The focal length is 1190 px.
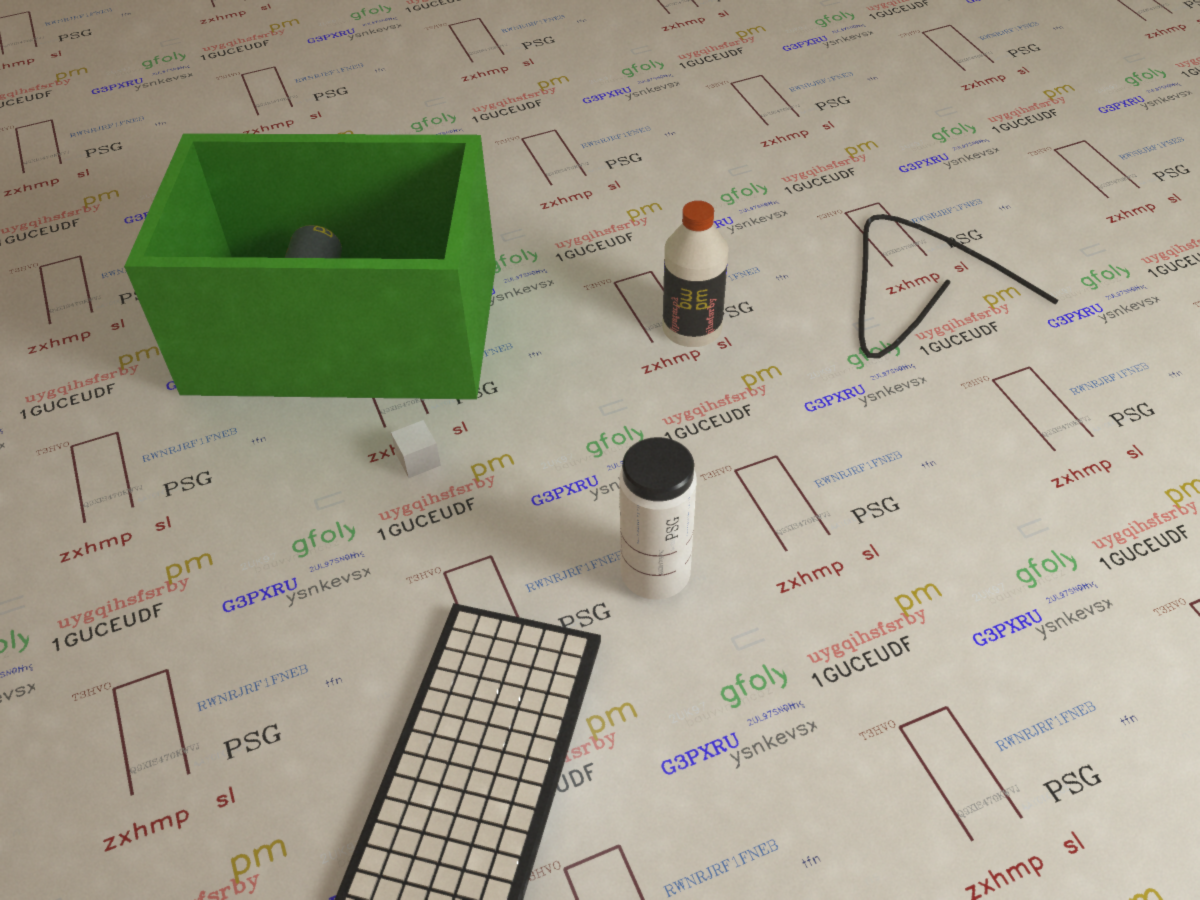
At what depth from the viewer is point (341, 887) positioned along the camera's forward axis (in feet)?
2.810

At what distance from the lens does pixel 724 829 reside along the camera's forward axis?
893mm

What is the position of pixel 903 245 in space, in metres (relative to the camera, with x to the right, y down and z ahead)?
(0.336, -0.226, 1.315)

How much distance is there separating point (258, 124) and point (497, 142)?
0.306 metres

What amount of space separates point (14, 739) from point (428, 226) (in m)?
0.626

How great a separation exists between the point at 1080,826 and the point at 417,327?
0.696m

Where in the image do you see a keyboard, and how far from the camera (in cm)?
[475, 763], 91.6 cm

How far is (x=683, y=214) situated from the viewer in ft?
3.684

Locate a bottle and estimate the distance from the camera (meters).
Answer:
(694, 278), 1.149 meters

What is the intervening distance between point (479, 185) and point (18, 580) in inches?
22.04

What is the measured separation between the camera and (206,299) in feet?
3.575

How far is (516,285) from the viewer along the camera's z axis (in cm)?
128.7

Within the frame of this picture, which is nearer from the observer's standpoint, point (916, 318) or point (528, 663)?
point (528, 663)

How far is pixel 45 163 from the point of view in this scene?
1447 mm

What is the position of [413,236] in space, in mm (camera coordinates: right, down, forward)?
(-198, -227, 1264)

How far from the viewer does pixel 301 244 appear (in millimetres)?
1200

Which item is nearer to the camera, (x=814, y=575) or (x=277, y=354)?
(x=814, y=575)

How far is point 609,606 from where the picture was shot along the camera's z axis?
1.021 metres

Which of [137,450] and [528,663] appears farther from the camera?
[137,450]
